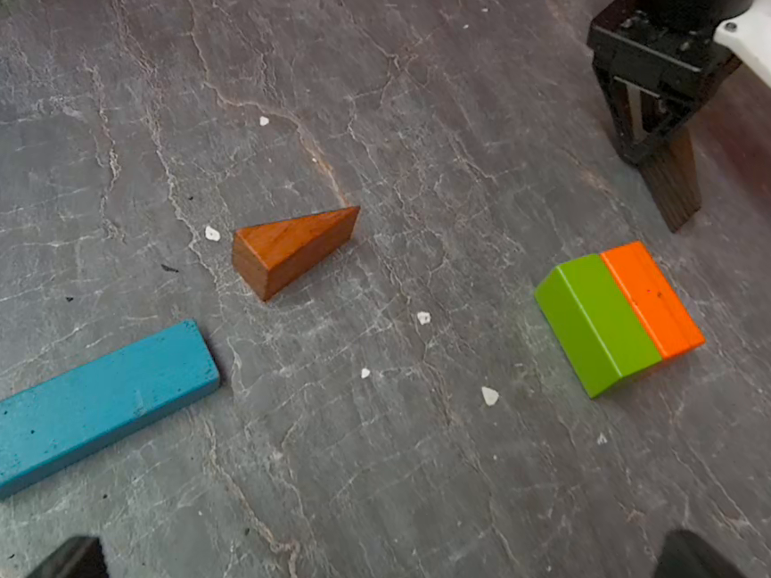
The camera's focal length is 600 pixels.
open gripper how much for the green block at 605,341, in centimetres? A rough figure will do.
4 cm
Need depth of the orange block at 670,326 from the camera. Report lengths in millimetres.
307 mm
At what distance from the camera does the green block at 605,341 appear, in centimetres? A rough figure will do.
29 cm
